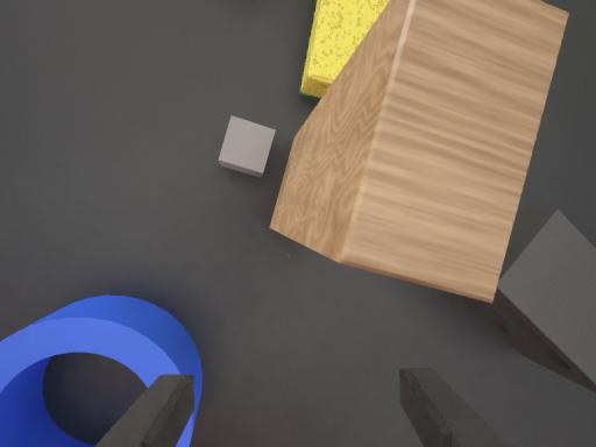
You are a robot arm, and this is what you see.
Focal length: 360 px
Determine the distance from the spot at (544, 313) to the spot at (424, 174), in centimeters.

17.2 cm

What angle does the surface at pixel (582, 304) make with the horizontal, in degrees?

0 degrees

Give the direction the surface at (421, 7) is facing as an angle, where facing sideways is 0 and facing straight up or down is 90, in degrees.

90 degrees

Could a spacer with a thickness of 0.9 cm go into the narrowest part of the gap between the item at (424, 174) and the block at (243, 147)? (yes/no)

yes

